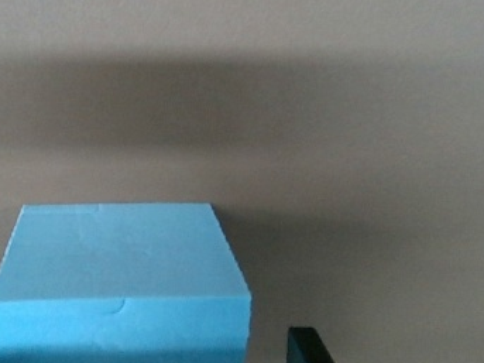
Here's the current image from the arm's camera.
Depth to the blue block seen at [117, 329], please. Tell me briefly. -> Its depth is about 12.6 cm.
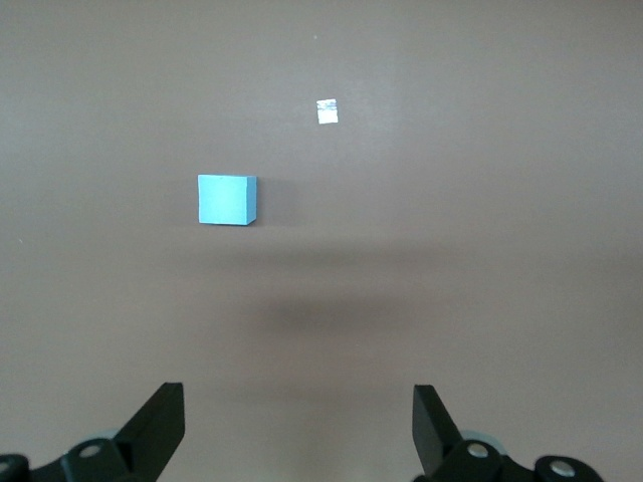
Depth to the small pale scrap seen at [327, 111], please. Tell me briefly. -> Its depth is about 51.4 cm.
